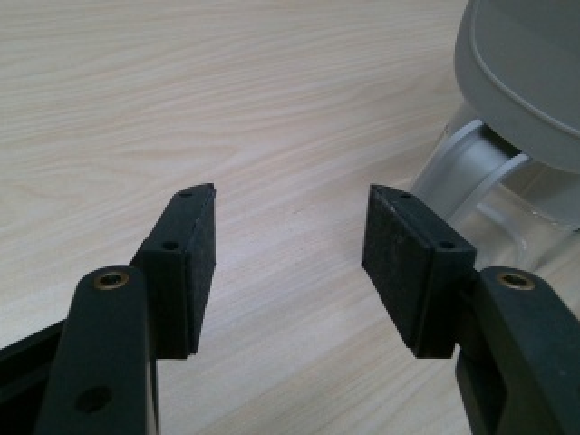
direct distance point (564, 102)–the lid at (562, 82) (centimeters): 0.6
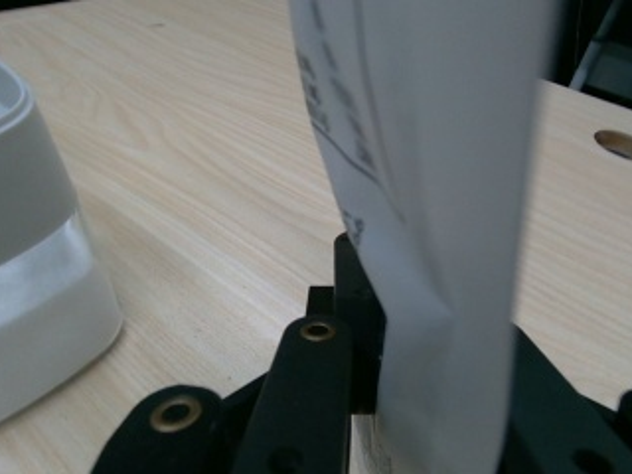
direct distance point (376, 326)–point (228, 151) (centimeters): 23.4
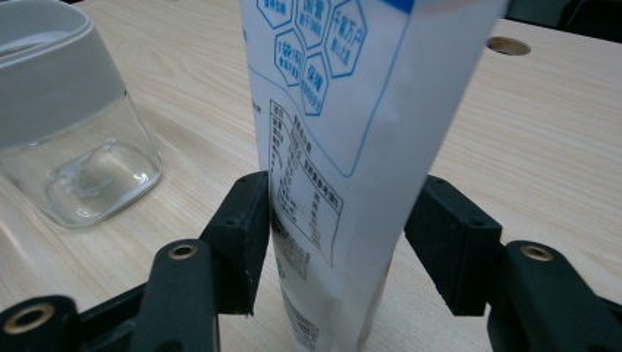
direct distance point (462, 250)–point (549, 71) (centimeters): 35.6
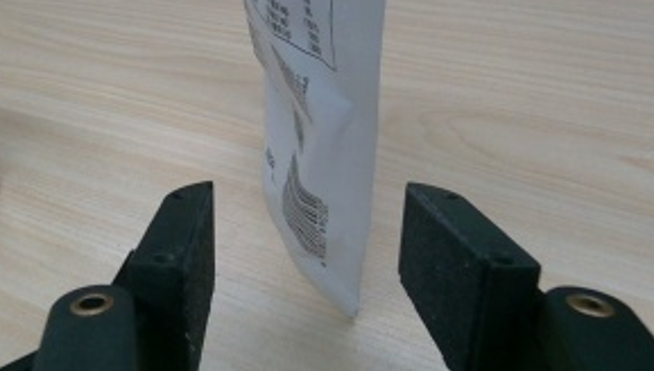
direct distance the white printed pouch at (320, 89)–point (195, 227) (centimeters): 4.5
